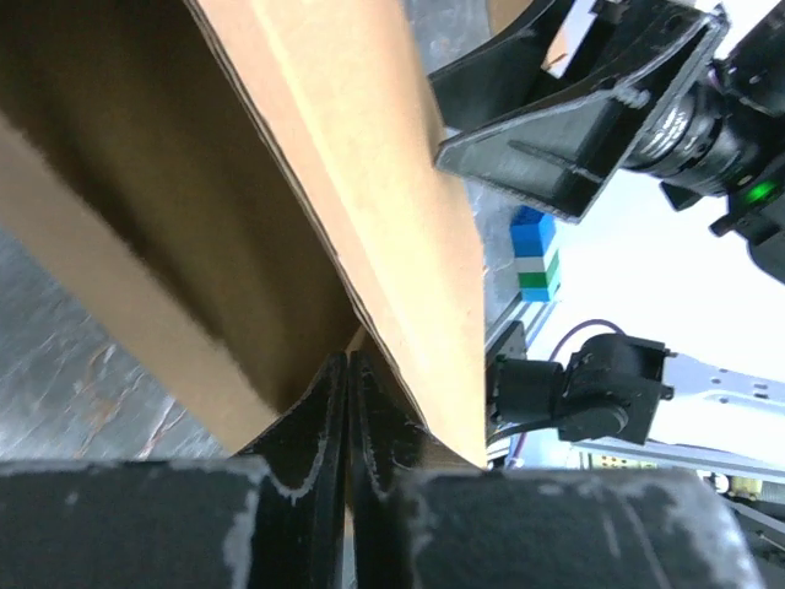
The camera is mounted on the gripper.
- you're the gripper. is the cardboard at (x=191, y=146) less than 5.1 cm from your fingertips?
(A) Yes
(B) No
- (B) No
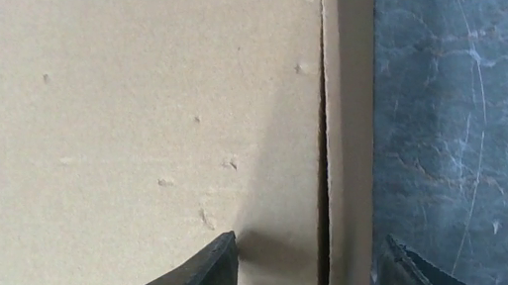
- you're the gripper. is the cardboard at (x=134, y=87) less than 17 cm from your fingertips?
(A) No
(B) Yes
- (B) Yes
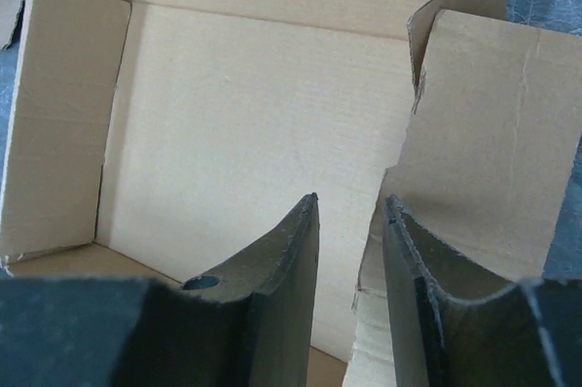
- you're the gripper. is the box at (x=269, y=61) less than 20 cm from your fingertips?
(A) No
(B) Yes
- (B) Yes
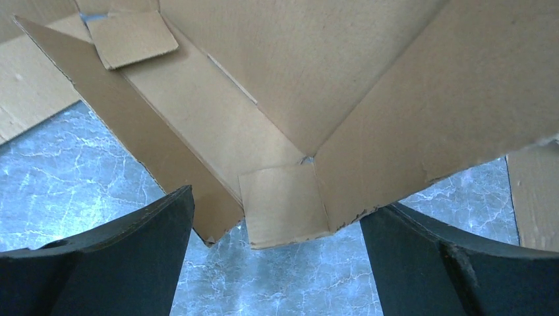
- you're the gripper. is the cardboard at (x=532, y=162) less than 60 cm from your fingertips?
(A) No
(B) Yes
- (B) Yes
